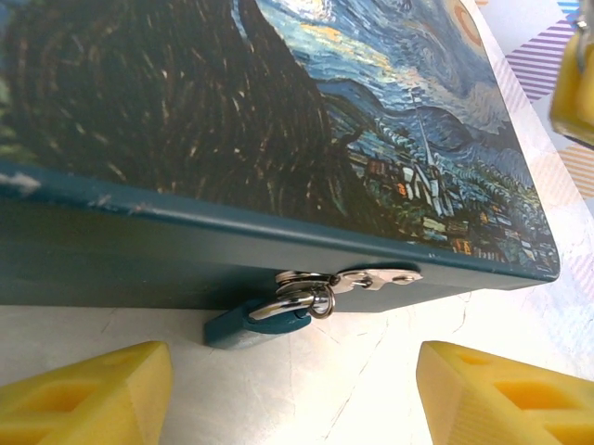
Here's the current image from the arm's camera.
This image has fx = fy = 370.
How far is it from the fingertips to the small metal hasp at (375, 276)? I need it in cm. Roughly is fine. 3
Say whether the arm needs to shift left or right to align with the padlock at (242, 326). left
